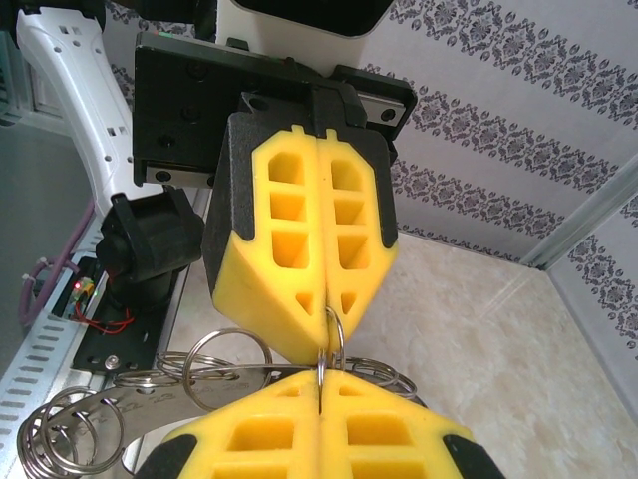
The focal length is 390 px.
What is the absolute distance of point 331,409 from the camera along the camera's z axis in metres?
0.072

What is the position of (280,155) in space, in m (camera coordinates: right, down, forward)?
(-0.011, -0.025, 0.112)

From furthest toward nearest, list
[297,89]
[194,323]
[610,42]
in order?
1. [610,42]
2. [194,323]
3. [297,89]

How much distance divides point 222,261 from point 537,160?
0.759 meters

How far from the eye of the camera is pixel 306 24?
12.6cm

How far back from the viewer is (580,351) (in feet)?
2.240

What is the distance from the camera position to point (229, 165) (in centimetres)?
10.4

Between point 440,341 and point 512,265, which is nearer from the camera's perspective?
point 440,341

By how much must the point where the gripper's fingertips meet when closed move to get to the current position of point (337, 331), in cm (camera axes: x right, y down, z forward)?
(0.4, -1.3, 0.8)

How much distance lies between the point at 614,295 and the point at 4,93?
1.083 metres

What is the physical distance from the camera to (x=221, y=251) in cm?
10.7

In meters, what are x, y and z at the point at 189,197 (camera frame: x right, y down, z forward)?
(-0.190, -0.069, 0.575)

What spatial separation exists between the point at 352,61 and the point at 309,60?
0.016 meters

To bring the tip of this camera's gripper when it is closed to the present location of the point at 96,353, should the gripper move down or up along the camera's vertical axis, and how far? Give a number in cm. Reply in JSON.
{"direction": "down", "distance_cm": 7.2}

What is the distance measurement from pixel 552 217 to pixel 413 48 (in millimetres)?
484

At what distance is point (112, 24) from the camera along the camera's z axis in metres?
0.532

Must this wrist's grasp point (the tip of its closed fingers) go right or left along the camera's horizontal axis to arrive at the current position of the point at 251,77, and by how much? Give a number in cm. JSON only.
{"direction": "left", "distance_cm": 2.1}

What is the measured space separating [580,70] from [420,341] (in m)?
0.485

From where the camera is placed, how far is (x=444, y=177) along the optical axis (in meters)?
0.735

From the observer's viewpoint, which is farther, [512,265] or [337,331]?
[512,265]

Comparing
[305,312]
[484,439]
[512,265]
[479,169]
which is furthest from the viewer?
[512,265]

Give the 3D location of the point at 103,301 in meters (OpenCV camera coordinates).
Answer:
(-0.232, 0.062, 0.418)

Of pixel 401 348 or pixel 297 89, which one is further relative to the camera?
pixel 401 348

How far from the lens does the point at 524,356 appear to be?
2.036 feet

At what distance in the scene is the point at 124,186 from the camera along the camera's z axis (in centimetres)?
34.8

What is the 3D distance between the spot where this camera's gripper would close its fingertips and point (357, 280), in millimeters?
31

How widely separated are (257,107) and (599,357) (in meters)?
0.820
